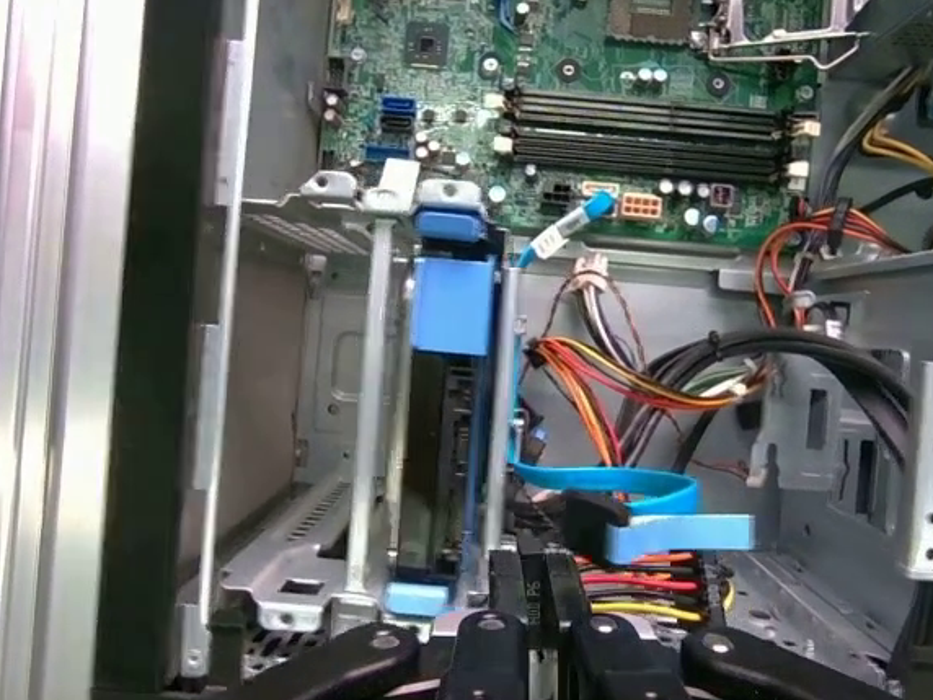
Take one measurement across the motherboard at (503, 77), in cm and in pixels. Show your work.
Actual size ~ 24.0 cm
Edge pixels: (328, 71), (817, 88)
Apparent size = sqrt((817 - 328)**2 + (88 - 71)**2) = 489 px
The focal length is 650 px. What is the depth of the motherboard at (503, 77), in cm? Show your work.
Depth = focal length * actual size / apparent size = 650 * 24.0 / 489 = 31.9 cm
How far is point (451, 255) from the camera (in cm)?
18.3
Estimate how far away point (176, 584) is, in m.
0.169
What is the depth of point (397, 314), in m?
0.189
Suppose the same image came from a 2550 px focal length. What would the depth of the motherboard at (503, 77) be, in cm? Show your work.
Depth = focal length * actual size / apparent size = 2550 * 24.0 / 489 = 125.2 cm
